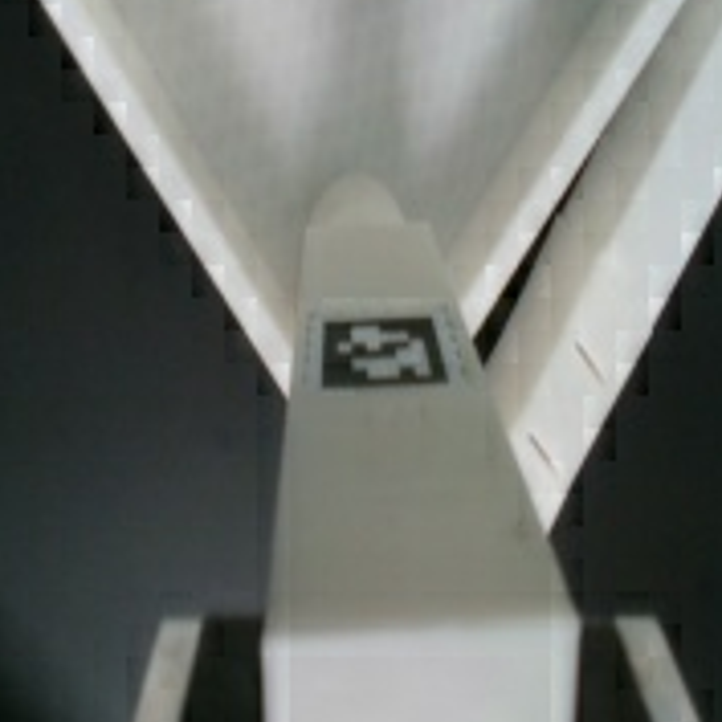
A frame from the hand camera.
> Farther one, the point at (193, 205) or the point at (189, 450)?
point at (189, 450)
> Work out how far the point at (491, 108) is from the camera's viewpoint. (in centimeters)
19
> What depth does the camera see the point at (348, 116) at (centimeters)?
19
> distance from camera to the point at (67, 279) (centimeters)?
19
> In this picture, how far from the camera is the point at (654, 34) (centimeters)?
17
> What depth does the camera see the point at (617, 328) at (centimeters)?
18
